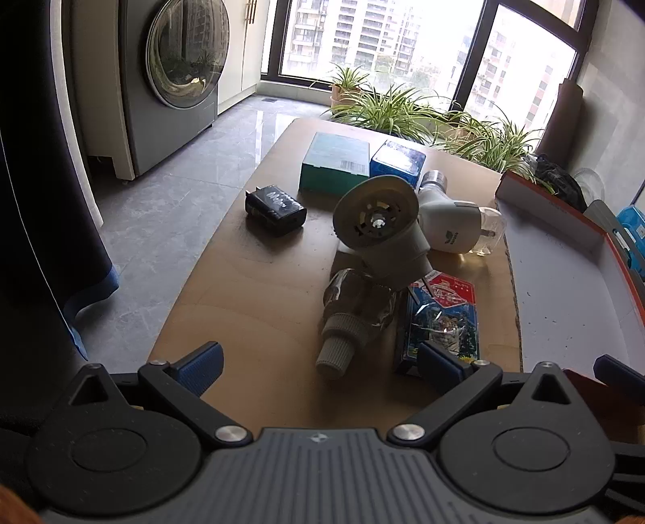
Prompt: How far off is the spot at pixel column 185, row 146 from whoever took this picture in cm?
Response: Approximately 107.1 centimeters.

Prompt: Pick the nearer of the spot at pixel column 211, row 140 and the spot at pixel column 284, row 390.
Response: The spot at pixel column 284, row 390.

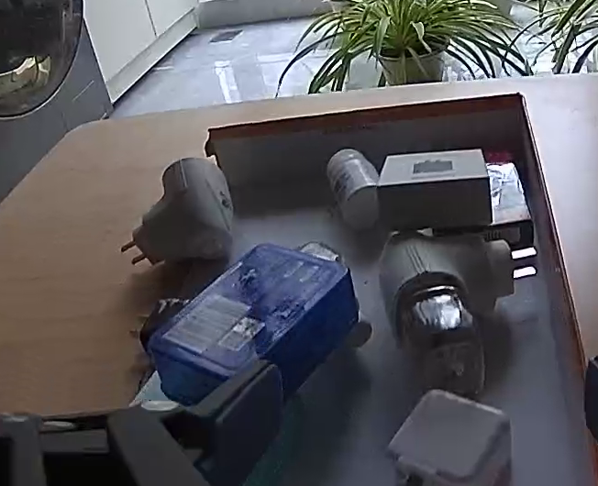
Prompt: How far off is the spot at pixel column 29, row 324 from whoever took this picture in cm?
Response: Approximately 44.3 centimeters.

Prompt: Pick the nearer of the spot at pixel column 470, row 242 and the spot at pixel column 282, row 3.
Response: The spot at pixel column 470, row 242.

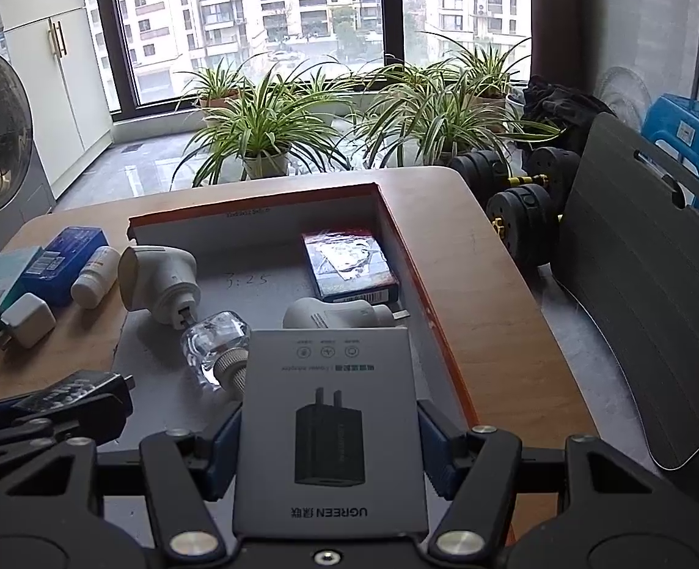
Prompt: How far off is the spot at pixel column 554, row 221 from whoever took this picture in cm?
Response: Approximately 88.5 centimeters.

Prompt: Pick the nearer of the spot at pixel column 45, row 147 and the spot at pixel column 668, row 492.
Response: The spot at pixel column 668, row 492.

